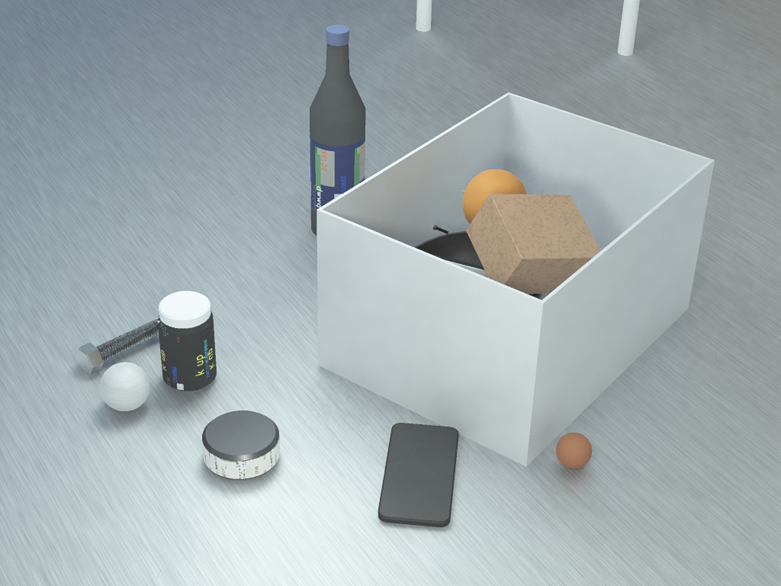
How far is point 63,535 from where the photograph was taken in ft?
4.510

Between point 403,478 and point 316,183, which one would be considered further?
point 316,183

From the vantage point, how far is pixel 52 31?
2459 millimetres

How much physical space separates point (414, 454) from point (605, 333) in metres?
0.263

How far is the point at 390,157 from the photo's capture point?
2.078m

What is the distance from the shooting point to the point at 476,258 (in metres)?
1.655

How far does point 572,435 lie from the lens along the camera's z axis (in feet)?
4.806

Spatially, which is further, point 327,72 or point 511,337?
point 327,72

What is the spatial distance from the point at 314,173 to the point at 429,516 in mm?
602

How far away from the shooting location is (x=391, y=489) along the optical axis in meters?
1.431

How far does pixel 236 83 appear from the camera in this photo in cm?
229.0

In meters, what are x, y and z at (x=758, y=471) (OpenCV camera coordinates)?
(0.411, 0.199, 1.482)

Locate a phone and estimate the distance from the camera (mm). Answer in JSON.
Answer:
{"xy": [419, 475], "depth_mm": 1451}

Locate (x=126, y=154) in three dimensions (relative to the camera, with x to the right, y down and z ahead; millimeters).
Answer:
(-411, -215, 2067)

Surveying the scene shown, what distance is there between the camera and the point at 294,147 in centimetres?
209.9

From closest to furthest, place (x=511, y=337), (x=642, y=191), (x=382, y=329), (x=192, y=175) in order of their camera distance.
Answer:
1. (x=511, y=337)
2. (x=382, y=329)
3. (x=642, y=191)
4. (x=192, y=175)

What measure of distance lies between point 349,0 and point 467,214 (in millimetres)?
1143

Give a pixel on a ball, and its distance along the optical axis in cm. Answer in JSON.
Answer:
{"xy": [124, 386], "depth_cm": 150.9}

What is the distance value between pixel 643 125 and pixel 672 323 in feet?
1.877
